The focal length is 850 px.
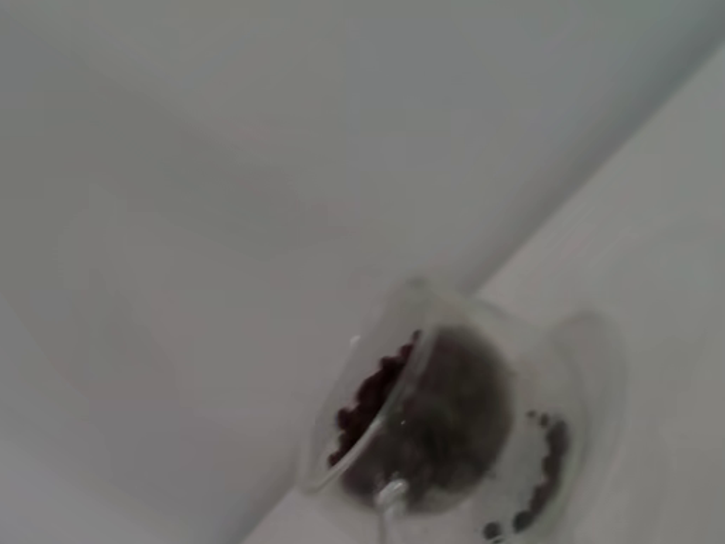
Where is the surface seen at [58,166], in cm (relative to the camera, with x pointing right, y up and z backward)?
(-15.9, 5.6, -45.3)

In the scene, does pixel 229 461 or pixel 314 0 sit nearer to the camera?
pixel 314 0

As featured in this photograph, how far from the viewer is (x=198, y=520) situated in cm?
56.6

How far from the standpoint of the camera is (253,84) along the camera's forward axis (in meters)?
0.434

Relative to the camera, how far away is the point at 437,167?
1.505ft

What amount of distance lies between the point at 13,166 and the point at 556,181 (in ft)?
0.934

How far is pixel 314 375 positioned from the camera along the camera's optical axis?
521 millimetres

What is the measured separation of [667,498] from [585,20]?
0.255 m

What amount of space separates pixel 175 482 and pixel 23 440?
96mm

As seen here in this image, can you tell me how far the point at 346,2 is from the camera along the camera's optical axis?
1.357 feet

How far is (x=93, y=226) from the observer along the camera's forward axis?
471 mm

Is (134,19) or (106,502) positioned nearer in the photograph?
(134,19)

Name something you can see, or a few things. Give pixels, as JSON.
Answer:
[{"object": "glass", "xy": [551, 394]}, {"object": "beans", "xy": [424, 423]}]

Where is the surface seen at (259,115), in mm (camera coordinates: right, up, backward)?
(-53, 81, -442)

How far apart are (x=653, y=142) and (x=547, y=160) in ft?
0.177

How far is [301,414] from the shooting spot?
0.534 metres

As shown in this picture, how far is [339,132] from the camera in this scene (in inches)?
17.59
